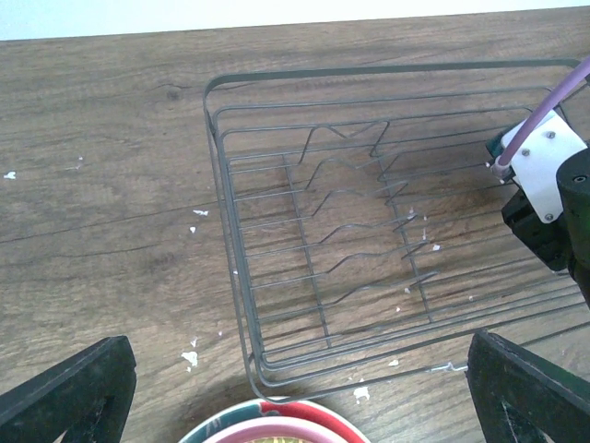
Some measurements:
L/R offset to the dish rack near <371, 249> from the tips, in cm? 8 right
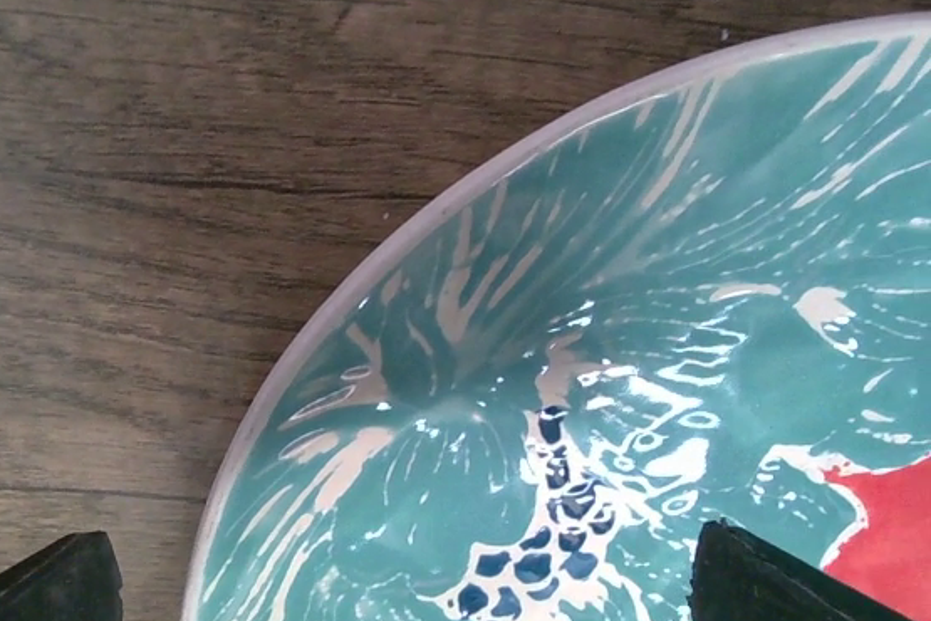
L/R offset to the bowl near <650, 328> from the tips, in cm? 4 right
